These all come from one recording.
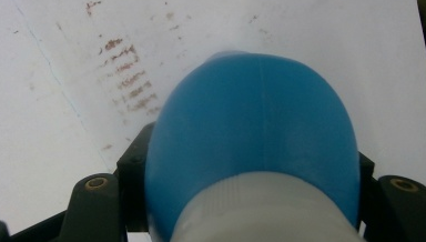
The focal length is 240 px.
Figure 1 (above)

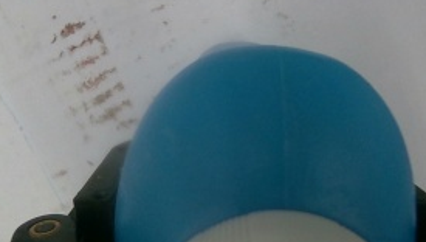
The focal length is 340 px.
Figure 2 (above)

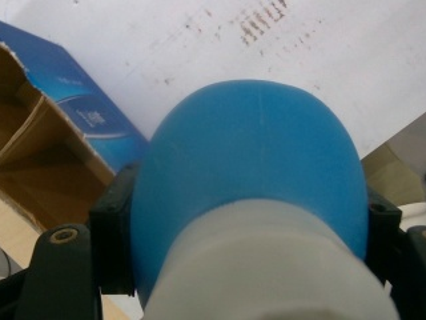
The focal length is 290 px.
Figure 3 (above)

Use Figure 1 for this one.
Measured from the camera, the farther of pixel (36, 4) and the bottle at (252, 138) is pixel (36, 4).
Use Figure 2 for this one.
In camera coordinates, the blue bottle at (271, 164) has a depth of 2.7 in.
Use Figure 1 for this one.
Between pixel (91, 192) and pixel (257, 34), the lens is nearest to pixel (91, 192).
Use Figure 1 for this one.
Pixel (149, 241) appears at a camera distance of 10.1 in.
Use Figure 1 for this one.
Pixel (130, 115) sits 8.8 in from the camera.
